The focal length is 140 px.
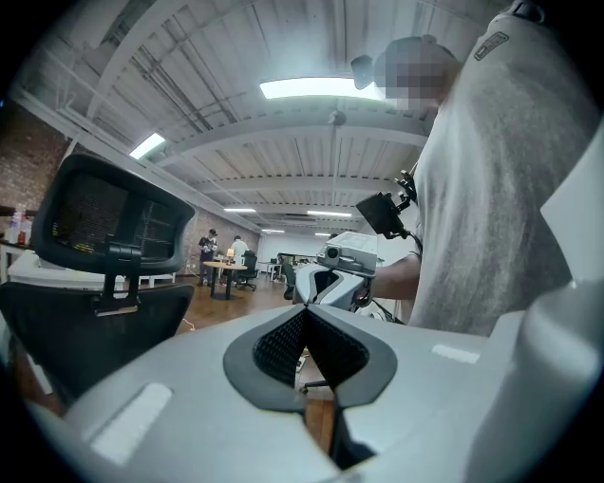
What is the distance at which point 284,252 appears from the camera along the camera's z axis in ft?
17.503

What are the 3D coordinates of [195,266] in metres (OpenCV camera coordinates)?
(-3.691, 0.870, 4.267)

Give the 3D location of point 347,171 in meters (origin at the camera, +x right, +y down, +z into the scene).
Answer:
(0.972, -1.514, 2.820)

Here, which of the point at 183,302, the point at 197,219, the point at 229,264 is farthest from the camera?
the point at 197,219

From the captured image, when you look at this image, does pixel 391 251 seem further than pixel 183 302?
Yes

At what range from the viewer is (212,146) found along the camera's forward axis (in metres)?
1.875

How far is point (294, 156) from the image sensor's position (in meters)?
2.529

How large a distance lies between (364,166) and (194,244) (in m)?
5.407

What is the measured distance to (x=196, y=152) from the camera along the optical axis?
197.2 centimetres

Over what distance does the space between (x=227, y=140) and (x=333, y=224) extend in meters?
4.119

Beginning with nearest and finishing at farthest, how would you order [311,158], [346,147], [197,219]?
[346,147], [311,158], [197,219]

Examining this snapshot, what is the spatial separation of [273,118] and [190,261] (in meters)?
4.766

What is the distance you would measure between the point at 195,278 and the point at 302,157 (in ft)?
15.311

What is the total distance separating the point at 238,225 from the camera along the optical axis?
20.303ft

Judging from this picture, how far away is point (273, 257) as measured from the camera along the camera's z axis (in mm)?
5367

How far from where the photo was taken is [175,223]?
0.263m

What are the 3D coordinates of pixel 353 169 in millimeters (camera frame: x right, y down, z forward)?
(1085, -1513, 2714)

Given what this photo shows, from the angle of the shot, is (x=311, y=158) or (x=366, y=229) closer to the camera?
(x=311, y=158)

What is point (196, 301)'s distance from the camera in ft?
7.662

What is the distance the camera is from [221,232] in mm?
5487

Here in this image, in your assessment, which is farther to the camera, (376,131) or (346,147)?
(346,147)

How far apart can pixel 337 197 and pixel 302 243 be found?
2.078 meters

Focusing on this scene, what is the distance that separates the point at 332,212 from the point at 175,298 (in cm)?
414.4
